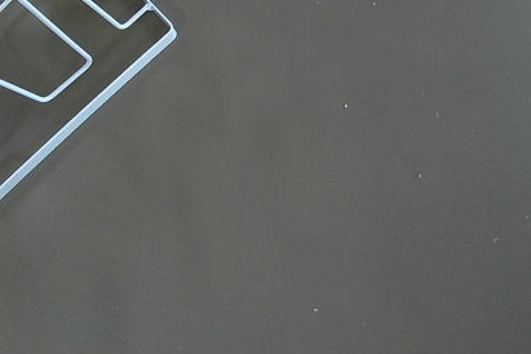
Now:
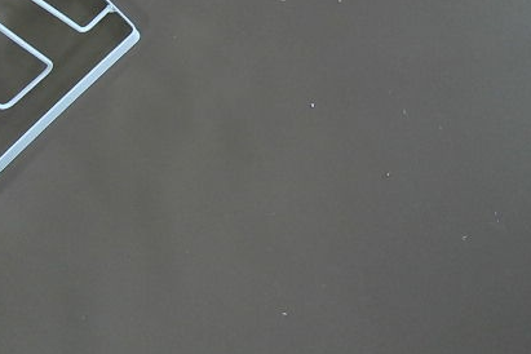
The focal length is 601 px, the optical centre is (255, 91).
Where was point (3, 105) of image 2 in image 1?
[43, 97]
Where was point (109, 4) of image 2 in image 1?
[147, 2]
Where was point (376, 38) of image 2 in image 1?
[409, 40]
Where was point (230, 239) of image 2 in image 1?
[261, 234]
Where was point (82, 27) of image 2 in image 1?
[121, 24]
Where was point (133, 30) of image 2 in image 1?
[171, 28]
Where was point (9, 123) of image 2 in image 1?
[49, 115]
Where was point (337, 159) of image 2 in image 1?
[368, 159]
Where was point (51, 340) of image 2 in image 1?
[84, 328]
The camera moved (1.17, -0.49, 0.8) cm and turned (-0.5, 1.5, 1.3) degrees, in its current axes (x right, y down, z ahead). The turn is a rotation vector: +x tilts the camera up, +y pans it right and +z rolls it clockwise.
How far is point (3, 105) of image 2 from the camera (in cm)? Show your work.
Match in image 1: (43, 97)
Lens distortion: small
With the camera's turn undone = (43, 97) rotated by (0.5, -1.5, -1.3) degrees = (25, 97)
Disparity in x = 25 − 3 = 22 px
Pixels from centre = 25 − 255 = -230 px
Depth = (focal length × move right − pixels from centre × move ahead) / disparity = (601 × 1.17 − (-230) × 0.8) / 22 = (703.17 − (-184)) / 22 = 887.17 / 22 = 40.3 cm
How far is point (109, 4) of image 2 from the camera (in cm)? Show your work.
Match in image 1: (147, 2)
Lens distortion: small
With the camera's turn undone = (147, 2) rotated by (0.5, -1.5, -1.3) degrees = (128, -1)
Disparity in x = 128 − 109 = 19 px
Pixels from centre = 128 − 255 = -127 px
Depth = (focal length × move right − pixels from centre × move ahead) / disparity = (601 × 1.17 − (-127) × 0.8) / 19 = (703.17 − (-101.6)) / 19 = 804.77 / 19 = 42.4 cm
